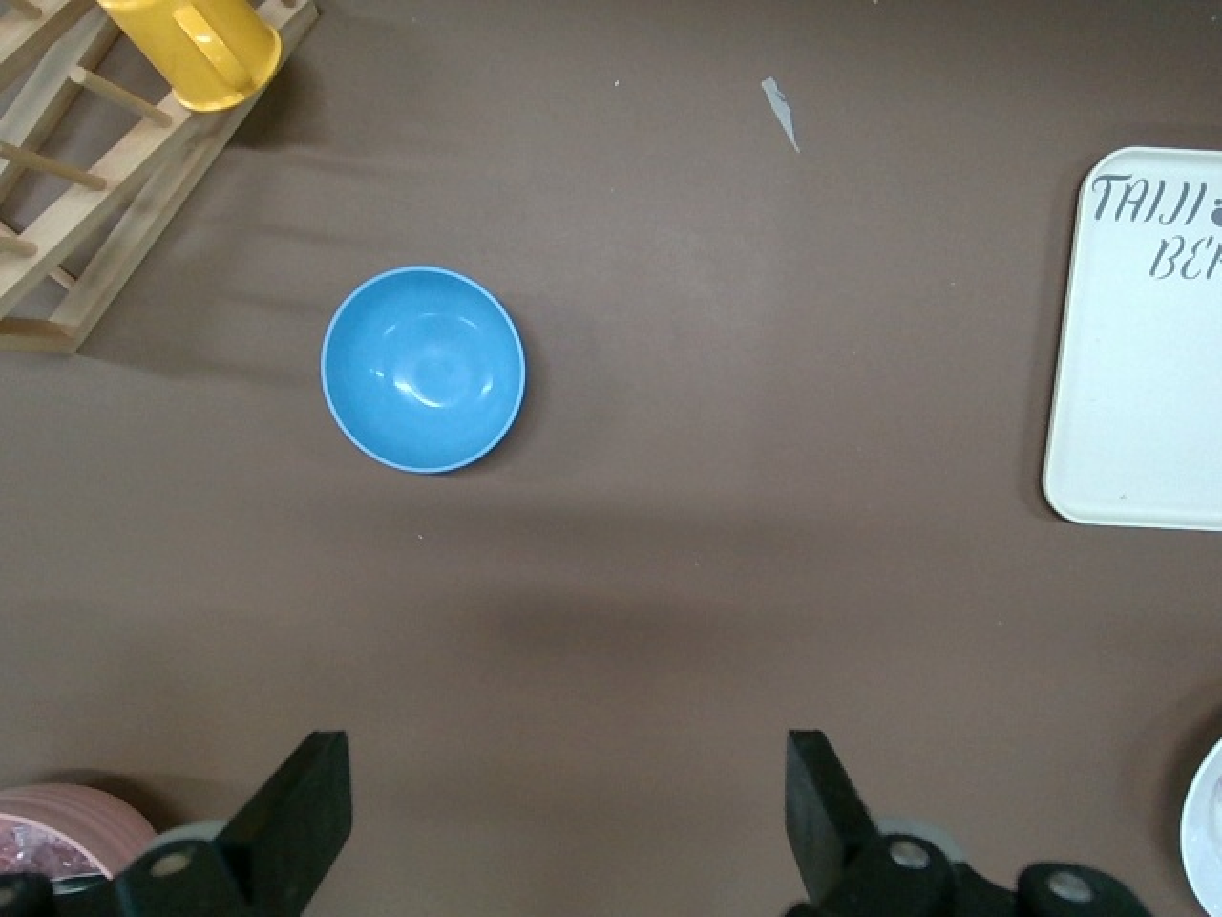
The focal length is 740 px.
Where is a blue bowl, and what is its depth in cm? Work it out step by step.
Position in the image: (422, 348)
Edges: (422, 268), (422, 472)
Span in pixels = 472 - 268 = 204 px
Real span ≈ 13.5 cm
Depth = focal length · real span / span in pixels = 740 · 13.5 / 204 = 49.0 cm
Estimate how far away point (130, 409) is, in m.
0.540
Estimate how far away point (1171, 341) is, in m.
0.528
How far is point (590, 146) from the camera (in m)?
0.515
